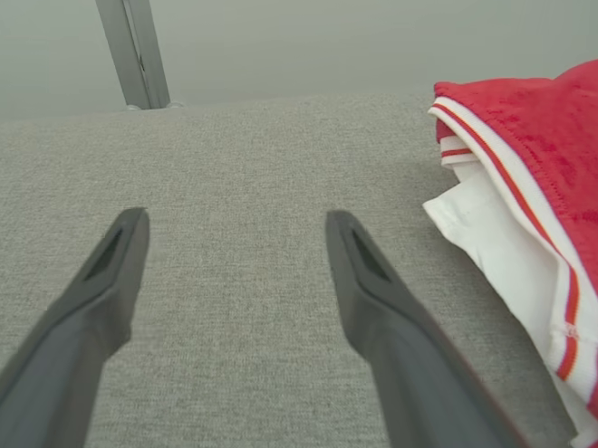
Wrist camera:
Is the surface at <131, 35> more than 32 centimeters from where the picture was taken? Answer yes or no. yes
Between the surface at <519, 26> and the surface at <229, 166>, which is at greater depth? Given the surface at <519, 26> and the surface at <229, 166>, the farther one from the lens is the surface at <519, 26>.
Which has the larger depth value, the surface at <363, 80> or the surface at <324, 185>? Of the surface at <363, 80> and the surface at <324, 185>, the more remote from the camera is the surface at <363, 80>.
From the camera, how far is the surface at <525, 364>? The photo places the surface at <525, 364> at a depth of 19.9 centimeters.
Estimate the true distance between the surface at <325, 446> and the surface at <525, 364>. The distance separating the surface at <325, 446> and the surface at <525, 364> is roughly 8.8 centimeters.
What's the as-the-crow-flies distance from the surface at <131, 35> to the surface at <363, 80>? A string stretched from the surface at <131, 35> to the surface at <363, 80> would measure 35.7 centimeters.
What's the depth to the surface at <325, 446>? The distance between the lens and the surface at <325, 446> is 17.3 centimeters.
